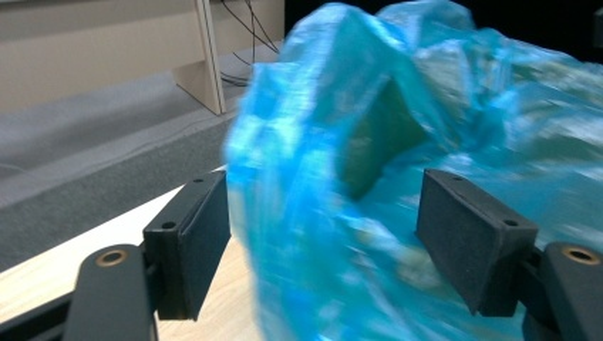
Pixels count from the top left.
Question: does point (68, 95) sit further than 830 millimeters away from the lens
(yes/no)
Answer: yes

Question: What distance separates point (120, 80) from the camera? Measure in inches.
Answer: 52.5 inches, roughly.

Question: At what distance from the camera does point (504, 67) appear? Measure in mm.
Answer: Around 216 millimeters.

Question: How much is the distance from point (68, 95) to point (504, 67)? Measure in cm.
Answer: It's about 149.9 centimeters.

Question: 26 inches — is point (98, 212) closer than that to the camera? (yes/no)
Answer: no

